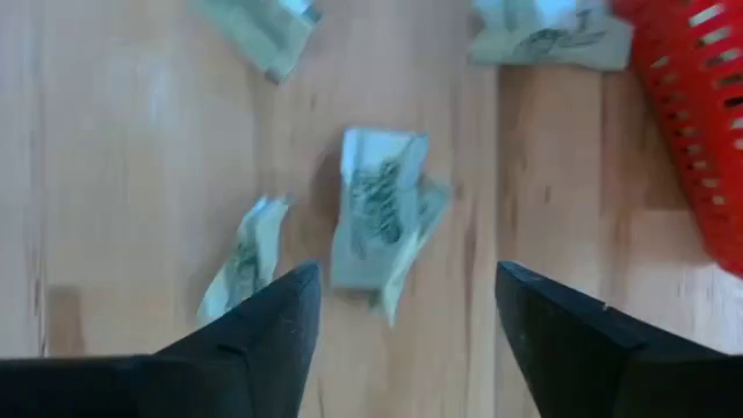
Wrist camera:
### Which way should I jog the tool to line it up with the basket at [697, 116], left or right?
right

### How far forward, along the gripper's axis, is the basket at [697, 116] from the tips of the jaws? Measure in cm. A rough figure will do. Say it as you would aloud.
four centimetres

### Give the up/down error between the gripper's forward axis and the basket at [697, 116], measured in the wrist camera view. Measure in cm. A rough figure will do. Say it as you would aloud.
four centimetres up

